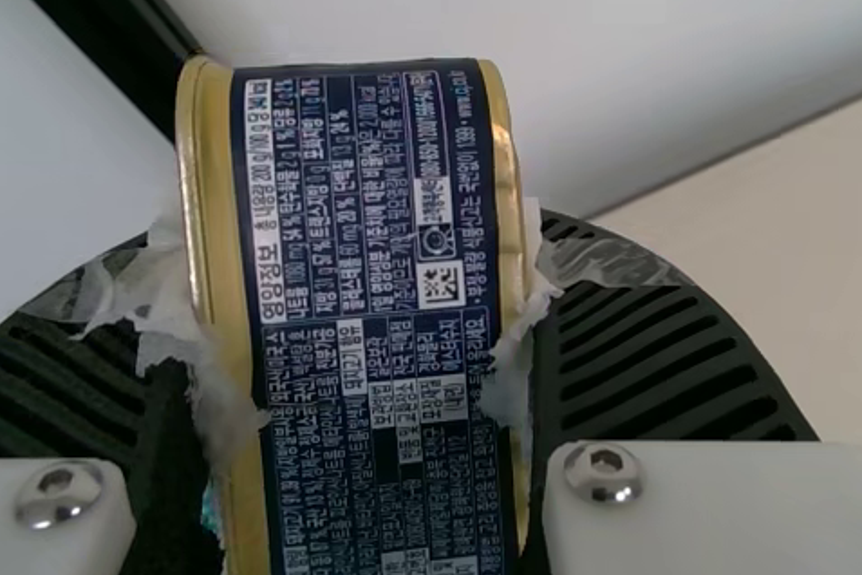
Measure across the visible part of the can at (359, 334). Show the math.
Physical span ≈ 4.2 cm
Edge pixels: (218, 351), (515, 317)
Span in pixels = √((515 - 218)² + (351 - 317)²) = 299 px
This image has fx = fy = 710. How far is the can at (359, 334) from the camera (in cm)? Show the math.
Distance = focal length · physical span / span in pixels = 710 · 4.2 / 299 = 10.0 cm
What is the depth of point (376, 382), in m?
0.101
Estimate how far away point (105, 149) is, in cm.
45.3
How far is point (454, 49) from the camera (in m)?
0.463
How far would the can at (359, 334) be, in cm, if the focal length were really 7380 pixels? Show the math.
Distance = focal length · physical span / span in pixels = 7380 · 4.2 / 299 = 103.7 cm
